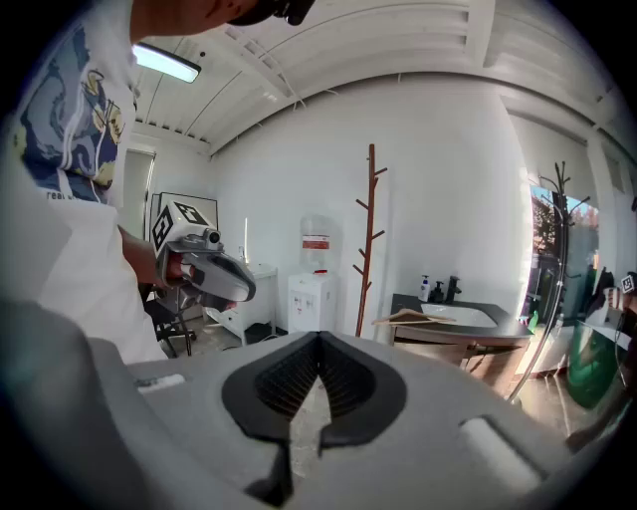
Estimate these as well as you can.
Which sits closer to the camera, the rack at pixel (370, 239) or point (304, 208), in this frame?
rack at pixel (370, 239)
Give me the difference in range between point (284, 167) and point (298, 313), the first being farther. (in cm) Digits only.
34.3
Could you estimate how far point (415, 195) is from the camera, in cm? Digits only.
92.8
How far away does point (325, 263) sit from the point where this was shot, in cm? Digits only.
116.9
